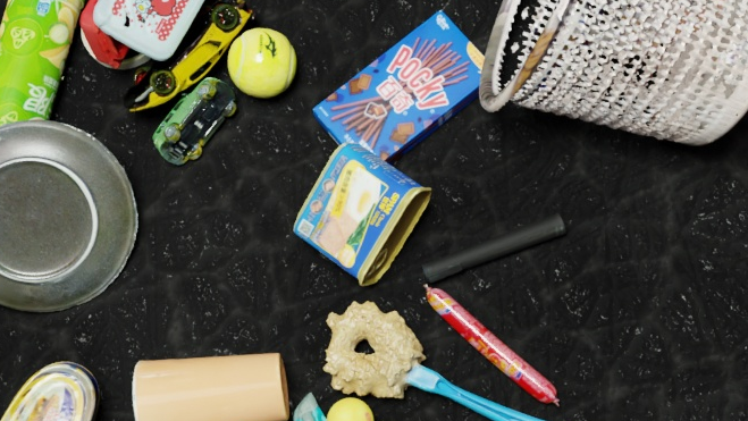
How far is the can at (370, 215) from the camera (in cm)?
91.8
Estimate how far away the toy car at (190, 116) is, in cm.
98.3
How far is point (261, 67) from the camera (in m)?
0.947
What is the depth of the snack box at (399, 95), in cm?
97.3
